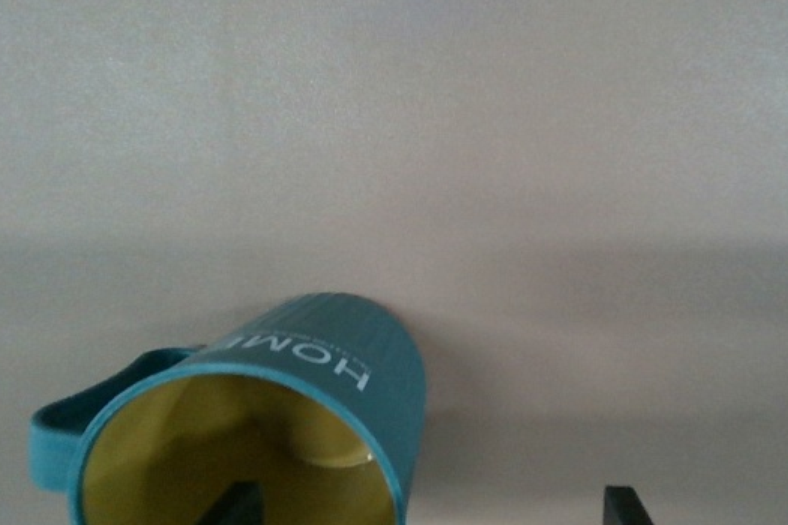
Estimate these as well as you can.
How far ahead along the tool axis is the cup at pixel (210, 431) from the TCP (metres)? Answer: 0.046 metres
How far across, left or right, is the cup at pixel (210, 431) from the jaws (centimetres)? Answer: 8.5 centimetres to the left
